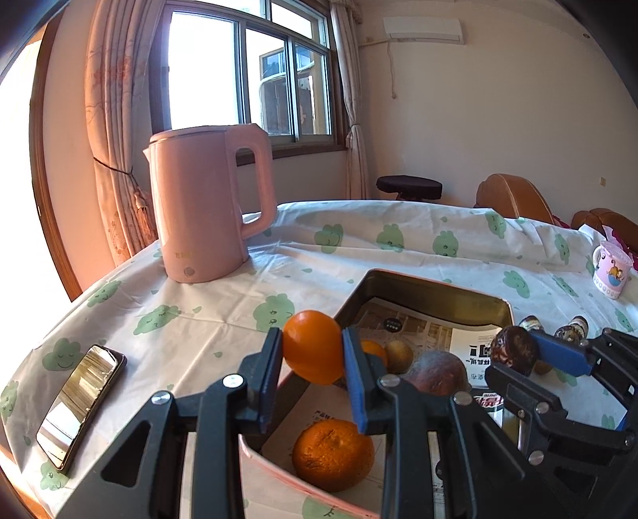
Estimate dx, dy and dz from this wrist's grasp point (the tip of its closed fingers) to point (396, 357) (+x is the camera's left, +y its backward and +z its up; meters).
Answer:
(-0.063, -0.036, -0.028)

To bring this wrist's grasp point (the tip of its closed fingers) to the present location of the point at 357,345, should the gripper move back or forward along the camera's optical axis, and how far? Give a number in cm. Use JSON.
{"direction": "back", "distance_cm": 2.8}

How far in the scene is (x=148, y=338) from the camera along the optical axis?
22.0 cm

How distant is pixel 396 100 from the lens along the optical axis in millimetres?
1876

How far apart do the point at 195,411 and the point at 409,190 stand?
2.067m

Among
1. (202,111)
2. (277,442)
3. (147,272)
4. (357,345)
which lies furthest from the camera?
(202,111)

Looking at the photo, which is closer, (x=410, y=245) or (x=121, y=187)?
(x=410, y=245)

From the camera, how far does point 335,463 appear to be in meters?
0.093

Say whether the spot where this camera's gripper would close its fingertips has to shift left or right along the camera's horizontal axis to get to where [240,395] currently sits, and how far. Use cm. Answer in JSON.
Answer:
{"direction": "left", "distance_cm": 2.4}

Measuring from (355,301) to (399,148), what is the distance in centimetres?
243.8

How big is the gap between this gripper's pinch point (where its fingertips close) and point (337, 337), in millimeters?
19

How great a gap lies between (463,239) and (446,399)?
34.6cm

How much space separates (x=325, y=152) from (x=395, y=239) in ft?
5.788

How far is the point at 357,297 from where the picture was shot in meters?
0.220

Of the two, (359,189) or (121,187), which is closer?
(121,187)

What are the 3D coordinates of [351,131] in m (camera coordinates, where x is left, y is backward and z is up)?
(-0.370, -1.977, 1.321)

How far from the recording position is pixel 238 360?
198mm

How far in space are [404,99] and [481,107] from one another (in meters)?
0.782

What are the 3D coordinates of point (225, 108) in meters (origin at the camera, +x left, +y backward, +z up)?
(0.491, -1.089, 0.933)

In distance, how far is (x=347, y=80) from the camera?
1678 millimetres

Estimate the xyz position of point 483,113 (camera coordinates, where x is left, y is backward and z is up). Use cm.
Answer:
(-160.2, -148.6, 149.4)

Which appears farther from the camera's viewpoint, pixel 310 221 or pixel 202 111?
pixel 202 111

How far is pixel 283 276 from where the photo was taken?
31.9 cm

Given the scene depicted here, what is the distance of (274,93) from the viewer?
1361 millimetres

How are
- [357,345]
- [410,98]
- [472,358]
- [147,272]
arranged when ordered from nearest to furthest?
[357,345] < [472,358] < [147,272] < [410,98]

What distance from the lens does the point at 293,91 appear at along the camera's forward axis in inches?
56.12

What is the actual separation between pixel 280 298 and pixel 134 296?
21.9 centimetres
